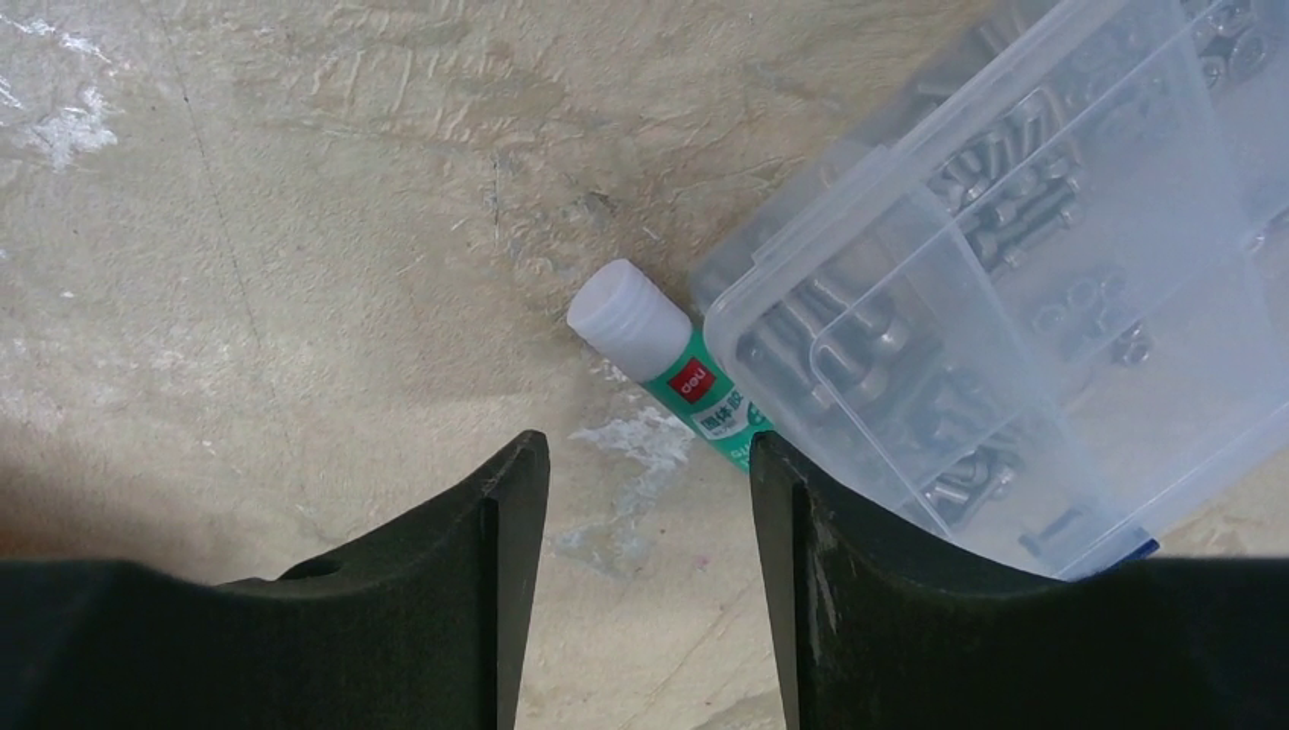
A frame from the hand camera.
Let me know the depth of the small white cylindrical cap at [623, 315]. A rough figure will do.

6 inches

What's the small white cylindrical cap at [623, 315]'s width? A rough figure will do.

1 inch

